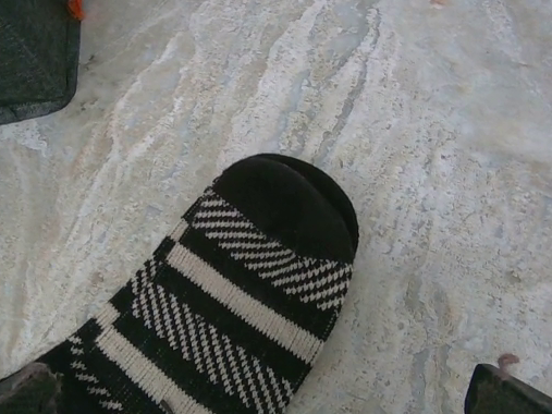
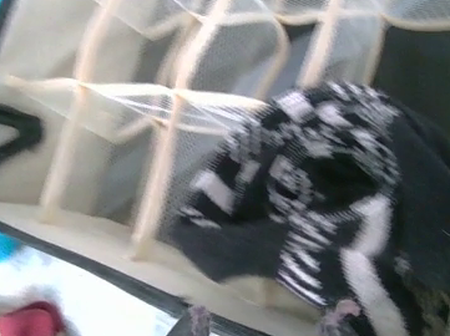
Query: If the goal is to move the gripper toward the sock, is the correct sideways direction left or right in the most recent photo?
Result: right
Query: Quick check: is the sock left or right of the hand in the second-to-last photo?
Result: left
